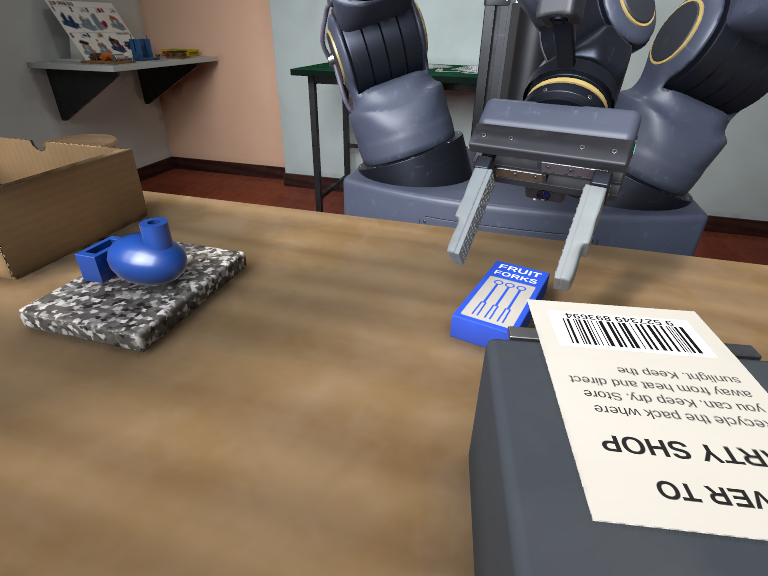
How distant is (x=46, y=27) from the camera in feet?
7.508

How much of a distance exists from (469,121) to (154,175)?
2136mm

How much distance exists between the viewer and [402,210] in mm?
605

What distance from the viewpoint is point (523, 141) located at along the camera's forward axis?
0.333 m

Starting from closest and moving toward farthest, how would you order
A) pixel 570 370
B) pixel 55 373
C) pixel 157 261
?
pixel 570 370 < pixel 55 373 < pixel 157 261

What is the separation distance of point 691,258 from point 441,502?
0.371m

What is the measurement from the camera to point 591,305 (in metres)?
0.215

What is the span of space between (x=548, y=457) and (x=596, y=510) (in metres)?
0.019

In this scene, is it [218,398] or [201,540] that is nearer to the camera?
[201,540]

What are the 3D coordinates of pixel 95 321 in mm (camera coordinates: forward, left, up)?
(300, 190, -22)

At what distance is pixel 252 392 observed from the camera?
26.8cm

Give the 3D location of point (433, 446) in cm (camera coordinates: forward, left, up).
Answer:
(23.6, -2.6, -8.2)

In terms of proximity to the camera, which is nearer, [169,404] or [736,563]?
[736,563]

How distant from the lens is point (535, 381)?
169 millimetres

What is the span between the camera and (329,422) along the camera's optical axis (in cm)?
24.9

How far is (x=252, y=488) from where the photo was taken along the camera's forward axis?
0.698 feet

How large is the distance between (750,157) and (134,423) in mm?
2844

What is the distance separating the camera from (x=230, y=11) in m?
2.672

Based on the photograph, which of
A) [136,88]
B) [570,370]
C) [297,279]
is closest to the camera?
[570,370]

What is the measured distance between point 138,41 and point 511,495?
9.544ft

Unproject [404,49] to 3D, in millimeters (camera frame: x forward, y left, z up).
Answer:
(572, -26, 300)

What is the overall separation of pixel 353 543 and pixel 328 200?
2.658 meters

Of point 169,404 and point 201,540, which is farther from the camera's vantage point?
point 169,404
